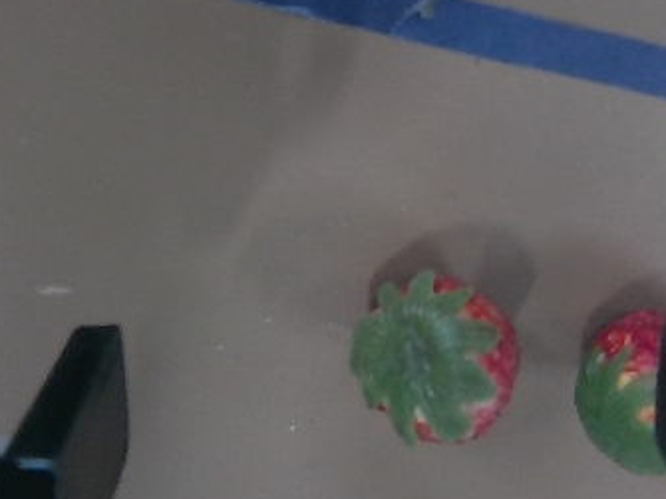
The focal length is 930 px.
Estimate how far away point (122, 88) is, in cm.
16.0
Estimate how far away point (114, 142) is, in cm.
16.5
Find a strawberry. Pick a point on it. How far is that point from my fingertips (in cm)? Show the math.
Where the fingertips would meet: at (388, 353), depth ≈ 15.9 cm
Strawberry: at (436, 348), depth ≈ 16.7 cm
Ahead = object depth − fingertip depth = 16.7 − 15.9 = 0.8 cm
Right of the fingertips ≈ 0.9 cm
Down from the fingertips ≈ 0.1 cm
Straight-line distance = √(ahead² + right² + down²) = √(0.8² + 0.9² + 0.1²) = 1.2 cm
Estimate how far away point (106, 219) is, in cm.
17.3
